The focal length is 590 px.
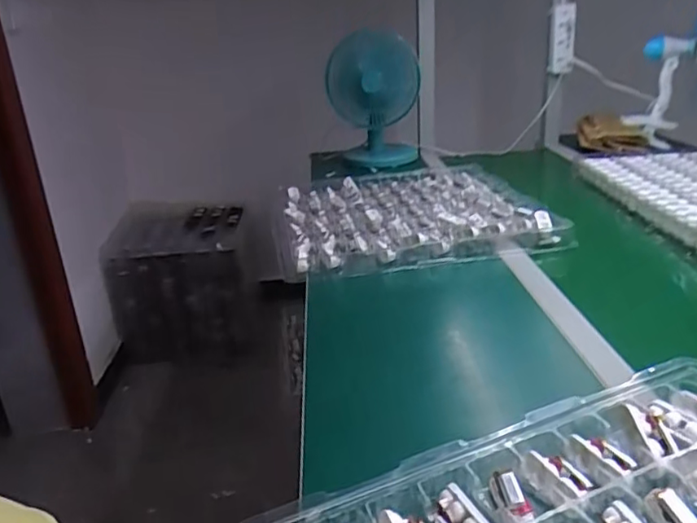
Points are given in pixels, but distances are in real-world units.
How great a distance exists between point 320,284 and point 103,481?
3.718 feet

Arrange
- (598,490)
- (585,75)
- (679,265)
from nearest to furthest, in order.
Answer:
(598,490) → (679,265) → (585,75)

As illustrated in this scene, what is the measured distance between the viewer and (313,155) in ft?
4.908

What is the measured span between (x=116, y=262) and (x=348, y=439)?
43.83 inches

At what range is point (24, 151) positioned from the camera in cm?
139.6

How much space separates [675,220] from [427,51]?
0.747 m

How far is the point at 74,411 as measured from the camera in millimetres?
1673

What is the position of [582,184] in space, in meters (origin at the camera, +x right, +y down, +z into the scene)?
(0.467, -0.153, 1.172)

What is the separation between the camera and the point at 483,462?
0.471 metres

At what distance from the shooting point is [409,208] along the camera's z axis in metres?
1.037

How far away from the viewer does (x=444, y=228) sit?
0.953 meters

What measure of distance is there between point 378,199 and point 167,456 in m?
1.060

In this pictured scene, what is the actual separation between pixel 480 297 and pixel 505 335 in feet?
0.276

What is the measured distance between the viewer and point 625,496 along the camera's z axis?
1.421ft

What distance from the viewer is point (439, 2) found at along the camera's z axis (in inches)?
52.18

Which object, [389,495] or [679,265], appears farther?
[679,265]

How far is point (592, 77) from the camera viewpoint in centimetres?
133.9

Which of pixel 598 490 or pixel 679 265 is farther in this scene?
pixel 679 265

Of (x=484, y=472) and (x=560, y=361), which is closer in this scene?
(x=484, y=472)

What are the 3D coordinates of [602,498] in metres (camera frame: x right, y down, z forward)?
(0.184, 0.172, 0.426)

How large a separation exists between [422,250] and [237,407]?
3.604 feet

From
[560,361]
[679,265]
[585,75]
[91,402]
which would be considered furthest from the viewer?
[91,402]

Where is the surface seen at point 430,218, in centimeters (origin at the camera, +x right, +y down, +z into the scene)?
(14.0, -7.3, 100.6)
